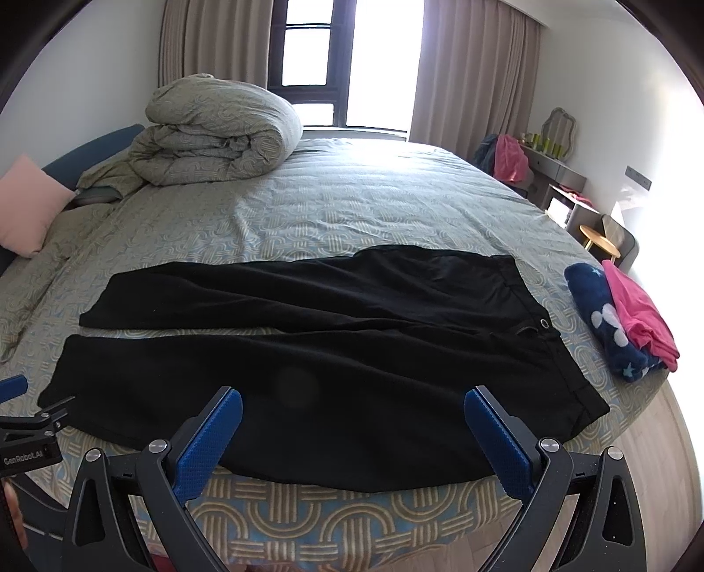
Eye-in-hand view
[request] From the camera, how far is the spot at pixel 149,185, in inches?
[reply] Looks like 32.2in.
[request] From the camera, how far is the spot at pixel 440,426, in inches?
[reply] Looks like 9.4in.
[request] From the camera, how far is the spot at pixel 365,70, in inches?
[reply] Looks like 72.2in.
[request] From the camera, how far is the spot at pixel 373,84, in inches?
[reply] Looks like 76.8in.
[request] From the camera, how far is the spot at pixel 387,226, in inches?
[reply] Looks like 22.6in.
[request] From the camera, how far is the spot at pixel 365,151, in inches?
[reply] Looks like 47.3in.
